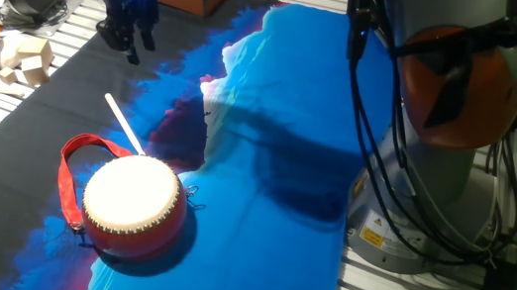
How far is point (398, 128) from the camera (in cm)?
68.3
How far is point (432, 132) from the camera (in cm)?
50.6
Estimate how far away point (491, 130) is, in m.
0.47
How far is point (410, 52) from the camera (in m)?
0.49
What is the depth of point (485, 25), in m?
0.45
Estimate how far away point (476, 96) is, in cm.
46.6
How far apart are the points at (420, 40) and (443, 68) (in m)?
0.04
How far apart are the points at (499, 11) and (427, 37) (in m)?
0.07
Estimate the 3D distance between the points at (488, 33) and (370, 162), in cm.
30.6
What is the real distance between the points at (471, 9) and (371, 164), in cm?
31.5
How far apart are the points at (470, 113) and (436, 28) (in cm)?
9.6
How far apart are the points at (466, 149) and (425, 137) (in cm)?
4.3
